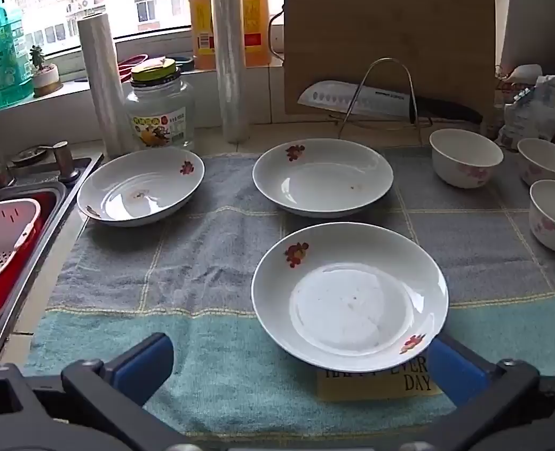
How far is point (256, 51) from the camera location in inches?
25.30

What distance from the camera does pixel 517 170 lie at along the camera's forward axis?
567 mm

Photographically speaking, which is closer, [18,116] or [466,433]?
[466,433]

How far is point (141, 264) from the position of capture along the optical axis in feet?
1.434

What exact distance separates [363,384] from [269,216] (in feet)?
0.818

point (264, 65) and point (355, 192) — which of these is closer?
point (355, 192)

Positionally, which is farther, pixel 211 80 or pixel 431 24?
pixel 211 80

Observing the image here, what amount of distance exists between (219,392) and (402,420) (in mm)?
152

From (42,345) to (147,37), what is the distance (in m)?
0.627

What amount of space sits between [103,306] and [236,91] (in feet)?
1.289

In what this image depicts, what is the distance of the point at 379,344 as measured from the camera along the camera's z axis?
13.18 inches

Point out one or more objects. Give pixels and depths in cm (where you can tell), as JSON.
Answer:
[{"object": "blue-grey towel", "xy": [220, 259], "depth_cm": 43.1}, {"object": "cutting board", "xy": [388, 40], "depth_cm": 56.3}, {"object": "wire rack", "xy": [380, 99]}]

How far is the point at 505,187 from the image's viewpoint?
53.0cm

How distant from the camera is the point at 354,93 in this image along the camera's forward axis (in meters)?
0.588

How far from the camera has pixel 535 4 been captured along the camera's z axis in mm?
547

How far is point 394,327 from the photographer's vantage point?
0.347m

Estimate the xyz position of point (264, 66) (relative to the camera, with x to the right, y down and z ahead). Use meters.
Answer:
(-0.025, -0.278, 0.656)

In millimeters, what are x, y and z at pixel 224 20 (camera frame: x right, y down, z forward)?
(-82, -308, 538)
